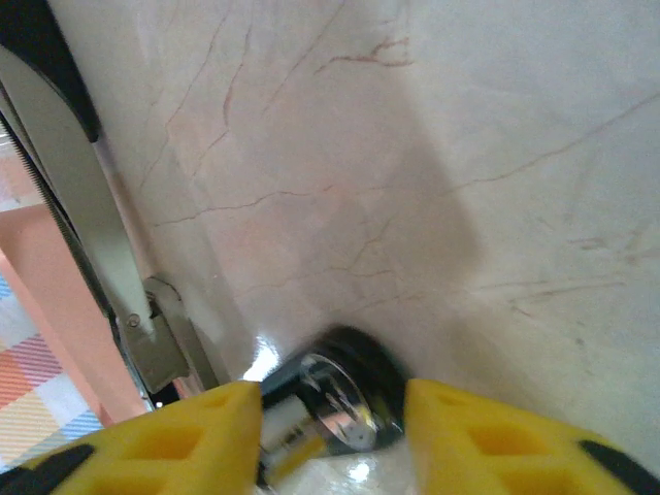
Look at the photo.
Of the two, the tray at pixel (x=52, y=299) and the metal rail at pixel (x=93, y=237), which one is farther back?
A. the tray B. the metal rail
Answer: A. the tray
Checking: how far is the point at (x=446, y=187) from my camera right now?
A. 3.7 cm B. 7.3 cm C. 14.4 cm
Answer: B. 7.3 cm
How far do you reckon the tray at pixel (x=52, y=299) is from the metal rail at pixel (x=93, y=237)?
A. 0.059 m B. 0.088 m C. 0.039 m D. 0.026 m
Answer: B. 0.088 m
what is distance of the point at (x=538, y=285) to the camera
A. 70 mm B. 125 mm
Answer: A. 70 mm
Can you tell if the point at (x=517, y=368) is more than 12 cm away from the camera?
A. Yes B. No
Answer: B. No
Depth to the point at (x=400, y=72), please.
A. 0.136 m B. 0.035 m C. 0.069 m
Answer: C. 0.069 m
